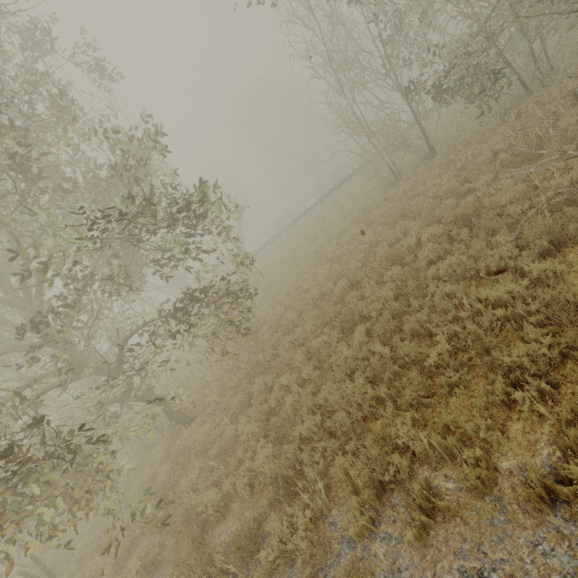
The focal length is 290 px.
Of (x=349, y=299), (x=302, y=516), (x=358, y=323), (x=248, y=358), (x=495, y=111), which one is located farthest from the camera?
(x=495, y=111)

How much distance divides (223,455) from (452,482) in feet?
17.3

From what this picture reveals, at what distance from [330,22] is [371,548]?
15047 mm

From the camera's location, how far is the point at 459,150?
40.1 feet

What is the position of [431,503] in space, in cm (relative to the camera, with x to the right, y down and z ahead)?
(179, 270, 364)

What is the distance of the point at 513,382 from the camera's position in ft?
13.5

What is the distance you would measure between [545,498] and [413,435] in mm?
1805

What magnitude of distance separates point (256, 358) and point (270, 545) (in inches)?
230

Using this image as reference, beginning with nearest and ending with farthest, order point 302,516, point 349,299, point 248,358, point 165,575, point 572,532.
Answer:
point 572,532 → point 302,516 → point 165,575 → point 349,299 → point 248,358

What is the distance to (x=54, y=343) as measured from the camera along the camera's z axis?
605 centimetres

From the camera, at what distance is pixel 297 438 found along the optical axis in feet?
19.3

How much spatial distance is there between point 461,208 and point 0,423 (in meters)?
10.5

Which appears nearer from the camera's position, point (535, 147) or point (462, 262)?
point (462, 262)

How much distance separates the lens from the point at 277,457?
20.4 ft

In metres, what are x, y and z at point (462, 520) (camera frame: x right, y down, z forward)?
(2.01, 2.68, 3.34)

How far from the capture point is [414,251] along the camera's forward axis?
29.3 ft

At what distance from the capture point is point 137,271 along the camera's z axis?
437 inches

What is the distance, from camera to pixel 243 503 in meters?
6.05

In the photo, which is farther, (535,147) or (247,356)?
(247,356)

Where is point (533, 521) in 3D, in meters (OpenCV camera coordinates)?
(2.49, 2.37, 2.95)

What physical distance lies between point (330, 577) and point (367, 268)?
7703mm

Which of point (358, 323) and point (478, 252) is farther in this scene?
point (358, 323)
